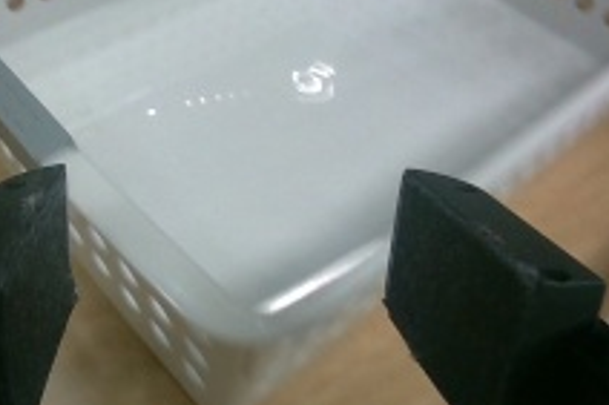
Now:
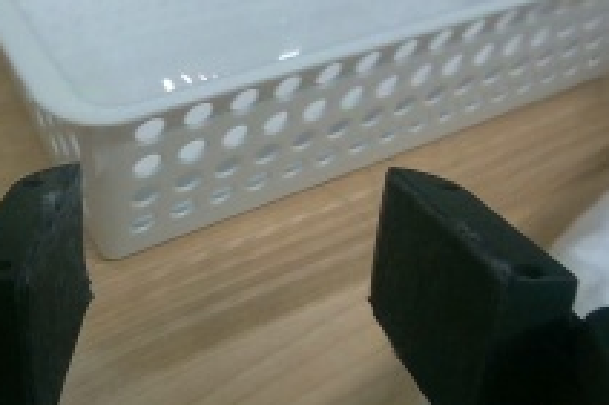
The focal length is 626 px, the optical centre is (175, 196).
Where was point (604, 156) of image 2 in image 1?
out of view
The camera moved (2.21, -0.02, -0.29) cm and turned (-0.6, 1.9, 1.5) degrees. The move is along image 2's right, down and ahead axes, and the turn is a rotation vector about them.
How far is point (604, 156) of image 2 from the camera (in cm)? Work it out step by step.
Match in image 1: out of view, so can't triangulate
Depth by eye ≈ 27.4 cm
